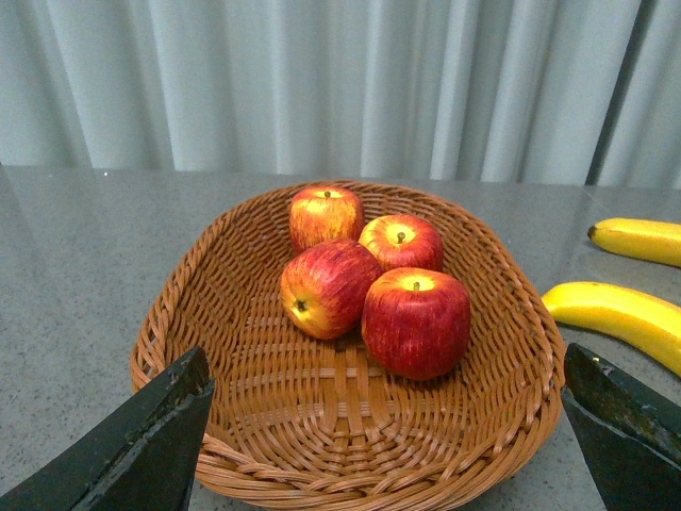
<question>Is the point at (254, 471) further away from the camera than the apple basket seen at (171, 309)?
A: No
B: Yes</question>
<answer>A</answer>
<question>Is the point at (98, 384) further away from the camera than the point at (612, 158)?
A: Yes
B: No</question>
<answer>B</answer>
<question>Is the point at (39, 166) further away from the camera than the point at (300, 190)?
A: Yes
B: No</question>
<answer>A</answer>
<question>Is the point at (380, 105) further away from the camera than the point at (377, 251)?
A: Yes
B: No</question>
<answer>A</answer>
<question>Roughly how far is the point at (98, 384) from the point at (612, 158) in the actual scene?
A: 0.72 m
B: 0.41 m
C: 1.29 m</question>
<answer>A</answer>
